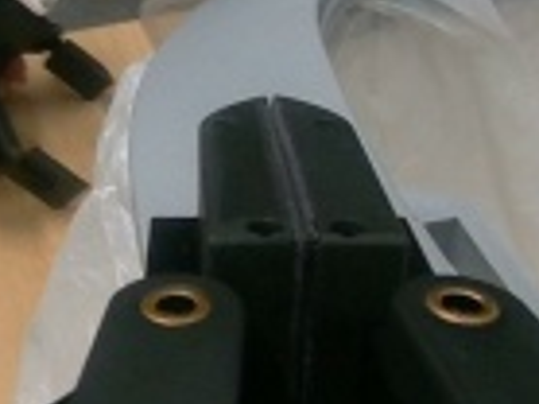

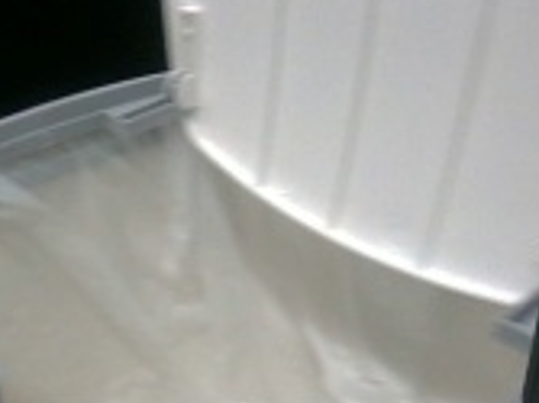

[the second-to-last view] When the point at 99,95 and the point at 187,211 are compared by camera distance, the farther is the point at 99,95.
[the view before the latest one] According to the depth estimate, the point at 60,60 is forty-nine centimetres from the camera.
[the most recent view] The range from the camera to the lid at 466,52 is eighteen centimetres.
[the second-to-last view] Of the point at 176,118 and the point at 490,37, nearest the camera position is the point at 176,118.
